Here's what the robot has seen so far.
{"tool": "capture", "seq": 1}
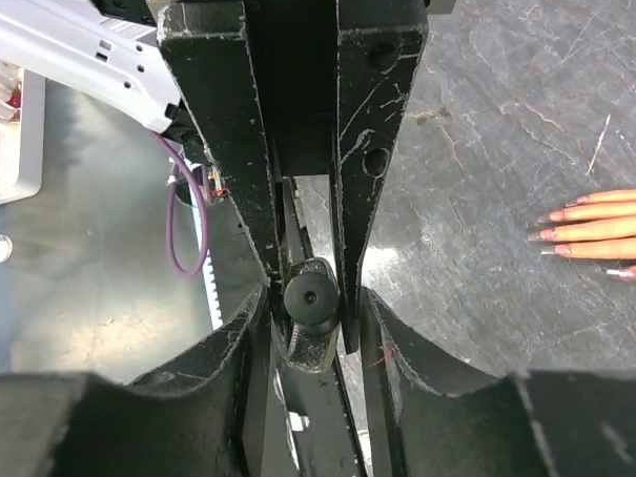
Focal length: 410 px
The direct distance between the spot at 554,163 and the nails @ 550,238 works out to 8 cm.
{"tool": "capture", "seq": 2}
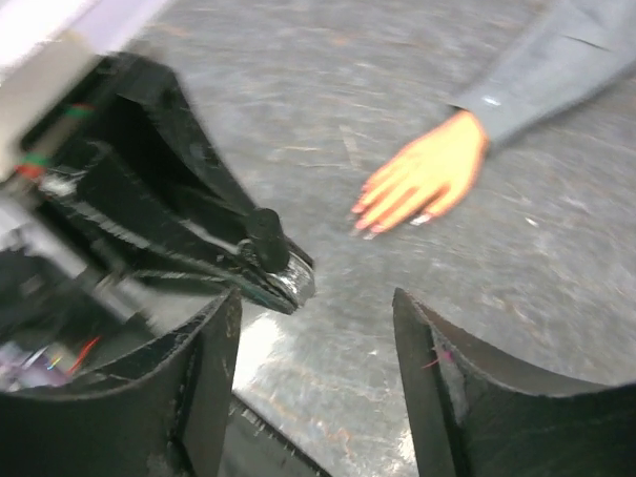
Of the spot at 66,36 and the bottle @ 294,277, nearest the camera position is the spot at 66,36.
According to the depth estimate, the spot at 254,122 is 54 cm from the camera.
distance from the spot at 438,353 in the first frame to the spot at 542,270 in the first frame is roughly 36 cm
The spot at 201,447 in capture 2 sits 10 cm from the camera.
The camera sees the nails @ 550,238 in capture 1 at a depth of 38 cm.
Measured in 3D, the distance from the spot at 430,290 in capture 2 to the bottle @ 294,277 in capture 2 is 30 cm.
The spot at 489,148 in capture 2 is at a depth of 48 cm.
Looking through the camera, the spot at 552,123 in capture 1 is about 42 cm away.
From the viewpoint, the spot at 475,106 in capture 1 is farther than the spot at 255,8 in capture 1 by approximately 35 cm.
